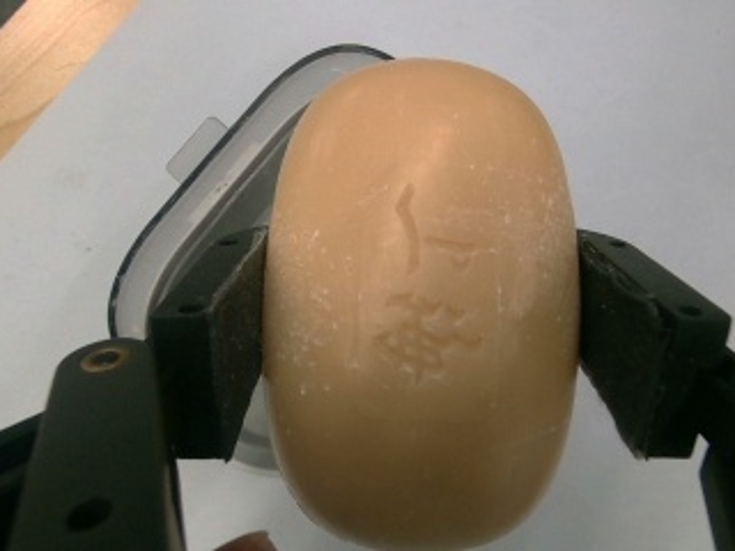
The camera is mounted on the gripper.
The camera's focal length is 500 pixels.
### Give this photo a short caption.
Gripper holding a soap bar

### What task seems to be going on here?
The gripper seems to be moving a bar of soap into or out of a clear plastic container.

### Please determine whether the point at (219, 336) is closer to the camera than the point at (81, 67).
Yes

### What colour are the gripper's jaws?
Black

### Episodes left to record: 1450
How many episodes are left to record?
1450 episodes

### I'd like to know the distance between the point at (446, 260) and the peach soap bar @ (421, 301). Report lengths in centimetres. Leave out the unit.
0.8

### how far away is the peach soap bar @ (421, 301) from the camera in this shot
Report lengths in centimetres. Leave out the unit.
7.6

